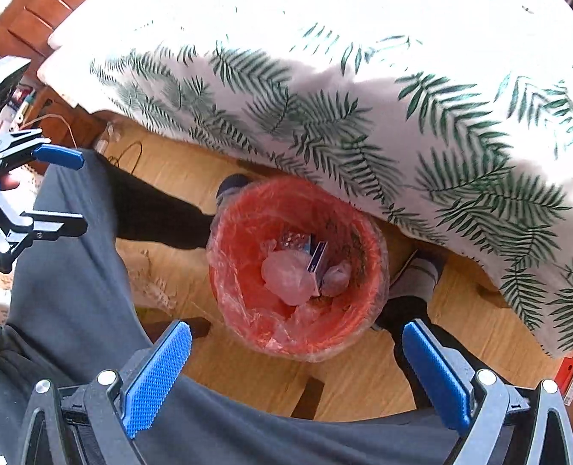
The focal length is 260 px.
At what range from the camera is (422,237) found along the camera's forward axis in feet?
1.156

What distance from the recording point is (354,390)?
60.7cm

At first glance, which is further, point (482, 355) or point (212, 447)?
point (482, 355)

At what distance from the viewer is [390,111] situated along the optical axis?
195 mm

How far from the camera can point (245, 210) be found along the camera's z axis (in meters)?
0.501

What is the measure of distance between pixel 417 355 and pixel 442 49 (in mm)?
261

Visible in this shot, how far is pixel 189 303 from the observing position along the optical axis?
0.778m

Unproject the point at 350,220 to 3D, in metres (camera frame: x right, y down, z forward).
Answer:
(0.112, -0.022, 0.453)

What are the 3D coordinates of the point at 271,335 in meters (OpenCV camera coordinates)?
(-0.025, 0.172, 0.417)

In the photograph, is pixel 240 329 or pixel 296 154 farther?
pixel 240 329

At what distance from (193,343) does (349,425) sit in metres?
0.695

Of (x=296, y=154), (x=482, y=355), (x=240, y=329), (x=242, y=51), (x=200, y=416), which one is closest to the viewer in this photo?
(x=200, y=416)

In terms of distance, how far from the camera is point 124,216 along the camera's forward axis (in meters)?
0.391

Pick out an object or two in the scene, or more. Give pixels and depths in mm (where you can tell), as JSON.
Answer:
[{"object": "smaller clear wad", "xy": [336, 279]}, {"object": "clear liner", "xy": [298, 342]}, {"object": "small blue-and-white box", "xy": [317, 258], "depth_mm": 602}]

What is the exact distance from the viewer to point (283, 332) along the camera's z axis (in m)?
0.415

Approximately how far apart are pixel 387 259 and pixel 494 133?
0.285 meters

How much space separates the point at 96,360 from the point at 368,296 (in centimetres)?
38.2

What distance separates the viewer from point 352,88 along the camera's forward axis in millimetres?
198
